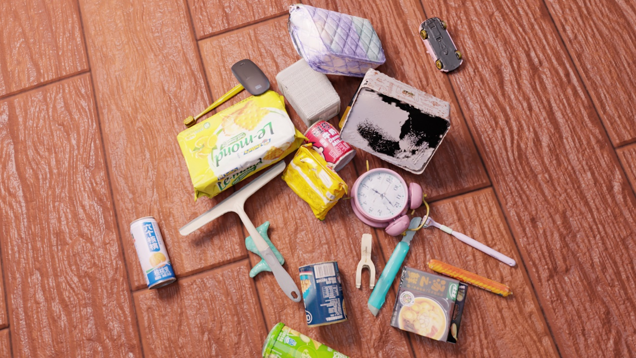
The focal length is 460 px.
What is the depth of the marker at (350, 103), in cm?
95.5
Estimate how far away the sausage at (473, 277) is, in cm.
85.5
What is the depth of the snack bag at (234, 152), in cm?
90.6
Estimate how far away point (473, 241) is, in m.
0.861
